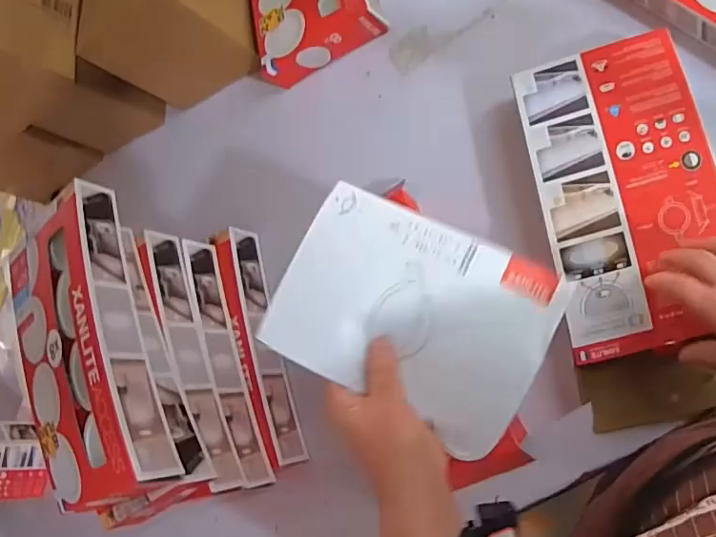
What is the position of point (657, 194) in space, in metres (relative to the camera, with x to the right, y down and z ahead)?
(0.285, -0.067, 0.504)

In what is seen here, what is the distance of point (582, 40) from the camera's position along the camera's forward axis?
619 millimetres

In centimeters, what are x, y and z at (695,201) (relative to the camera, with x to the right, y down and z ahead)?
(31.5, -5.7, 48.3)

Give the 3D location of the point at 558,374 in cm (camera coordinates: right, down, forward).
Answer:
(20.6, 11.6, 58.8)

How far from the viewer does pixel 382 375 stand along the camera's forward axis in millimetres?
418

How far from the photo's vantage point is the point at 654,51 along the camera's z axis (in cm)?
51.3

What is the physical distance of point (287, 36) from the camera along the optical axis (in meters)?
0.773

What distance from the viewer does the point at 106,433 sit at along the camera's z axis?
50.6cm

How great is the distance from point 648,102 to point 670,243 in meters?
0.146

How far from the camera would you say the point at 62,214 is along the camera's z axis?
580 mm

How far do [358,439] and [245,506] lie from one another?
17.98 inches

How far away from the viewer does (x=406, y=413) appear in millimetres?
398

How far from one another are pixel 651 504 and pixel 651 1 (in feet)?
1.735

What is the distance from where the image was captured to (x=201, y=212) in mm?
938

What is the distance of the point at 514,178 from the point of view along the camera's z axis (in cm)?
63.3

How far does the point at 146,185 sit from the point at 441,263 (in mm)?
750
